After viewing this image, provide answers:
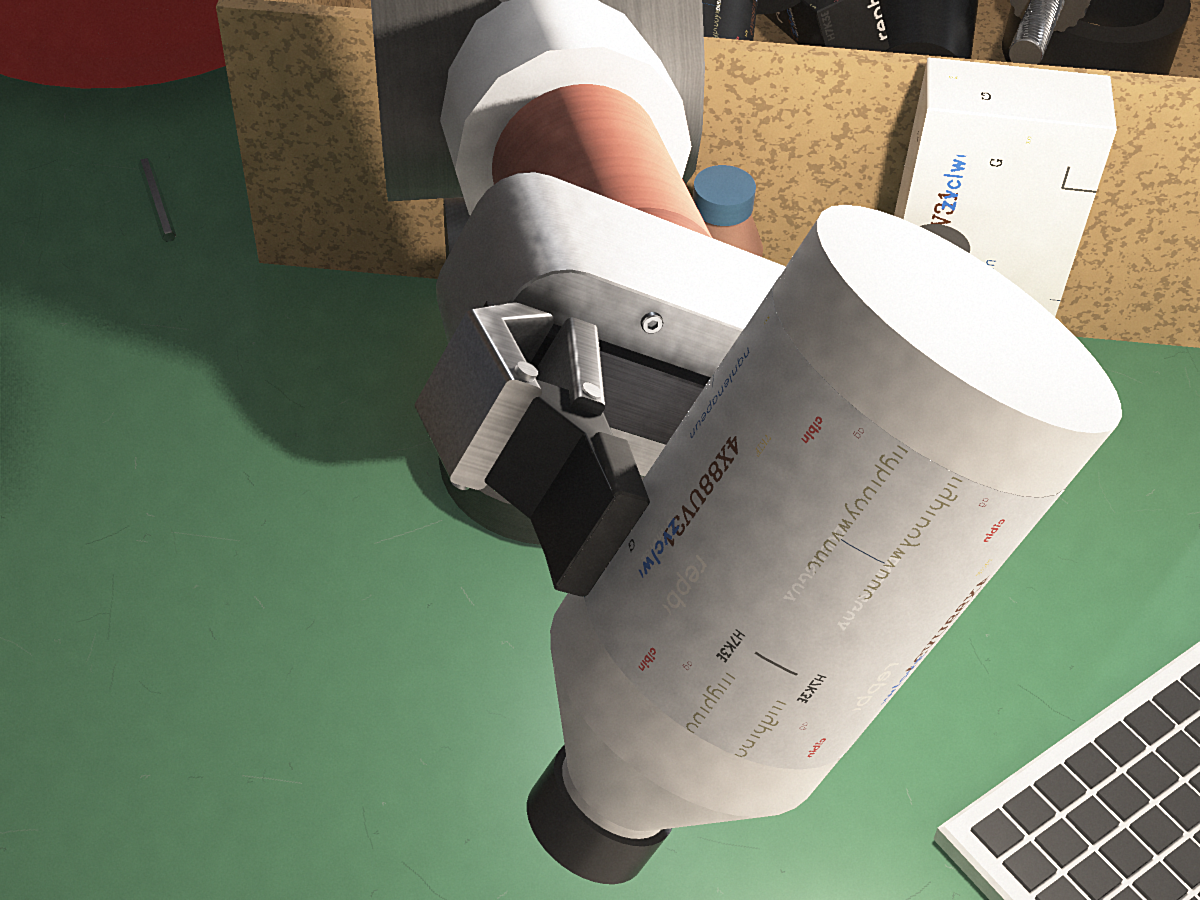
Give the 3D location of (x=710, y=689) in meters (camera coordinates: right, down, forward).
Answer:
(0.020, 0.044, 0.309)

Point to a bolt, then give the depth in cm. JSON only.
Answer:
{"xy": [1042, 25], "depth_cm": 97.2}

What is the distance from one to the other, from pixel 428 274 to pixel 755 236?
0.210 metres

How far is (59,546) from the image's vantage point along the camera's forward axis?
811mm

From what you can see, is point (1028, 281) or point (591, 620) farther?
point (1028, 281)

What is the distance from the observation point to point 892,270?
29.8cm

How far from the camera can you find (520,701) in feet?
2.497

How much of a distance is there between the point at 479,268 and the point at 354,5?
2.528ft

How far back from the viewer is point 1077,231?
80.1 cm

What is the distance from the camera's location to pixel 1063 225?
799 mm

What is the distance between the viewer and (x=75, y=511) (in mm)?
826

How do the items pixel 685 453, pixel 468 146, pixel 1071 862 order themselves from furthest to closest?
pixel 1071 862
pixel 468 146
pixel 685 453

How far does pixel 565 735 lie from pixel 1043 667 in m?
0.488

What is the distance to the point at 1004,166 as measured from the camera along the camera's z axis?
778 millimetres

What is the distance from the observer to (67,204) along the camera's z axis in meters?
0.975

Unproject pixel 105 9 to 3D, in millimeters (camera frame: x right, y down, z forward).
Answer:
(-325, -290, 1097)

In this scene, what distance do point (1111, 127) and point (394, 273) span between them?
1.307 feet

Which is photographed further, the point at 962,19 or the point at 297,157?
the point at 962,19
